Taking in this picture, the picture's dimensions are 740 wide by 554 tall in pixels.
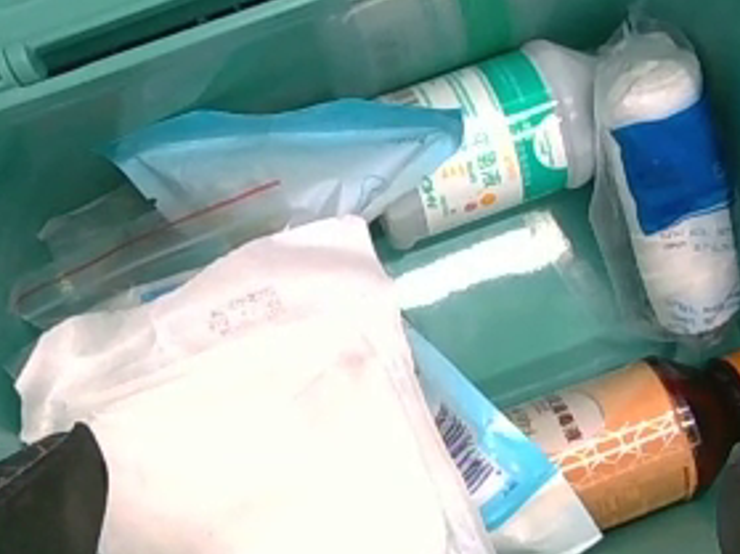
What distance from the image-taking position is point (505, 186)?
0.991 feet

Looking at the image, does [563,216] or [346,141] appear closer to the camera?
[346,141]

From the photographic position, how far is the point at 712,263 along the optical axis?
0.30 m

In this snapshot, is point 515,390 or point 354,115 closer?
point 354,115

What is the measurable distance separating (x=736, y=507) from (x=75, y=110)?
16.4 centimetres

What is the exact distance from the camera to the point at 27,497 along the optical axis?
123mm

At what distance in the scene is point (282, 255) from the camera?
243mm

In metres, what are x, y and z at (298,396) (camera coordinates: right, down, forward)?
(-0.016, 0.027, 0.238)

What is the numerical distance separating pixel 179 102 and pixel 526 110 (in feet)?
0.33

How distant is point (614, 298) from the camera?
0.33 metres

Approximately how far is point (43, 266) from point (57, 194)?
0.02 m

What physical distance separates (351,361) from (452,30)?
0.10m

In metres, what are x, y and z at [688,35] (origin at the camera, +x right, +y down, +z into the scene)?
(0.088, -0.067, 0.287)

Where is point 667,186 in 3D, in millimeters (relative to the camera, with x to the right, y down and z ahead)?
(83, -25, 290)

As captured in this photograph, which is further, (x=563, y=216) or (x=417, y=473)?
(x=563, y=216)

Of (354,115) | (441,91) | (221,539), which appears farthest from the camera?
(441,91)

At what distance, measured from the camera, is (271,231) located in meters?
0.26

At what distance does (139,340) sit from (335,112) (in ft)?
0.24

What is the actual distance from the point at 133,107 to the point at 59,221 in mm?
73

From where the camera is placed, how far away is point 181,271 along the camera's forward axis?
267 millimetres

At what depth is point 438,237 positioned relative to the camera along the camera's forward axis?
33.3 centimetres

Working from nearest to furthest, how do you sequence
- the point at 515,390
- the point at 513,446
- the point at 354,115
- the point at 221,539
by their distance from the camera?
the point at 221,539, the point at 354,115, the point at 513,446, the point at 515,390

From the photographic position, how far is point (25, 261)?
0.29 m
